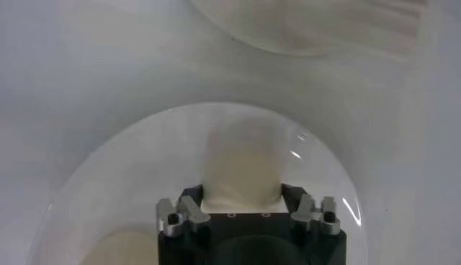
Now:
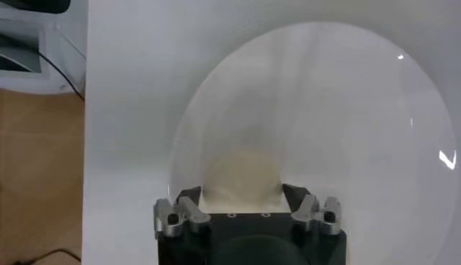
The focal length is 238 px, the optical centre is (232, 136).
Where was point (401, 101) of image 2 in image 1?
[316, 185]
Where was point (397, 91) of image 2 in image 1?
[312, 174]
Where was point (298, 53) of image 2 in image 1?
[205, 130]
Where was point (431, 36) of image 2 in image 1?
[353, 118]
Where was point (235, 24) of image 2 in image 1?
[142, 91]
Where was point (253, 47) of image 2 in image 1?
[151, 122]
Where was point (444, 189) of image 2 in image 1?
out of view
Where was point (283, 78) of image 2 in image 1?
[188, 153]
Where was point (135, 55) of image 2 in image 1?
[16, 115]
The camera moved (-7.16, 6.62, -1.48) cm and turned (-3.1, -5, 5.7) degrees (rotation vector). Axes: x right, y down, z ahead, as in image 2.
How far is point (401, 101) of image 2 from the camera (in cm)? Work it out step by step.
Match in image 1: (316, 185)
Lens distortion: small
Without the rotation = (316, 185) rotated by (3.1, 5, -5.7) degrees = (343, 163)
Shift in y = 163 - 101 = 62 px
Pixels from centre = 163 - 136 = 27 px
Depth = (focal length * move down - pixels from centre * move ahead) / shift = (238 * 6.62 - 27 * (-1.48)) / 62 = (1575.56 - (-39.96)) / 62 = 1615.52 / 62 = 26.1 cm
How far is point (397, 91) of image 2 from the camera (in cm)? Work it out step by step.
Match in image 1: (312, 174)
Lens distortion: small
Without the rotation = (312, 174) rotated by (3.1, 5, -5.7) degrees = (338, 153)
Shift in y = 153 - 91 = 62 px
Pixels from centre = 153 - 136 = 17 px
Depth = (focal length * move down - pixels from centre * move ahead) / shift = (238 * 6.62 - 17 * (-1.48)) / 62 = (1575.56 - (-25.16)) / 62 = 1600.72 / 62 = 25.8 cm
